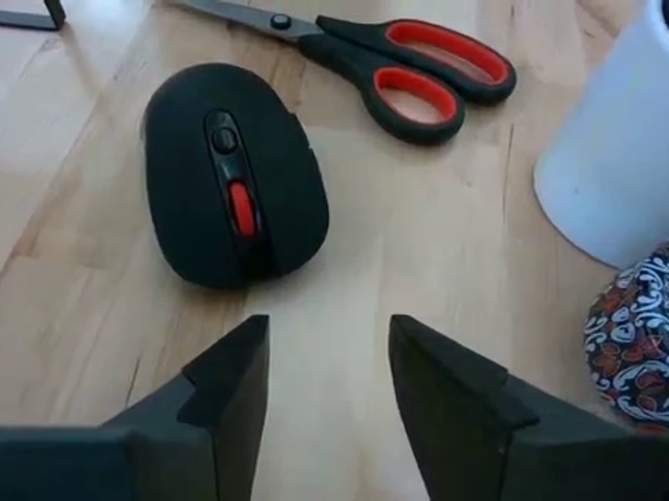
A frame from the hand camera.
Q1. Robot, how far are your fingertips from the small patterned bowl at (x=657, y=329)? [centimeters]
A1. 8.5 cm.

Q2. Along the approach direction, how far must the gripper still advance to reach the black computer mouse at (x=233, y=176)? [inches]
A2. 2.0 in.

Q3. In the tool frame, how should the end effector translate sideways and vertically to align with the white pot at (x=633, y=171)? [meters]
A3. 0.098 m right, 0.032 m up.

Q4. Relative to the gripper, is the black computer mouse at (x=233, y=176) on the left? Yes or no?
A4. Yes.

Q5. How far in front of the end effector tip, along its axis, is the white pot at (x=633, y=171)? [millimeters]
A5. 45 mm.

